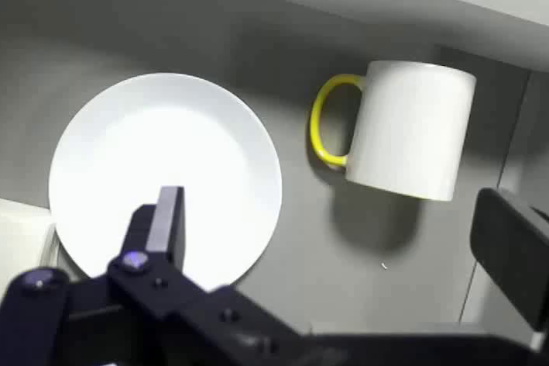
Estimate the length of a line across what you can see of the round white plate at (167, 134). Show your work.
True span ≈ 19.1 cm
Opposite edges: (51, 165), (282, 191)
Span in the image = √((282 - 51)² + (191 - 165)²) = 232 px
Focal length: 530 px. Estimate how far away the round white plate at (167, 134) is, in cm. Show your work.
Depth = focal length · true span / span in the image = 530 · 19.1 / 232 = 43.6 cm
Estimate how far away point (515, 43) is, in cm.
39.6
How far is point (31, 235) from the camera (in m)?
0.403
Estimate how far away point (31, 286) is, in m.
0.104
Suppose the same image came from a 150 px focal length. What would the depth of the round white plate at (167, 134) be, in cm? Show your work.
Depth = focal length · true span / span in the image = 150 · 19.1 / 232 = 12.3 cm
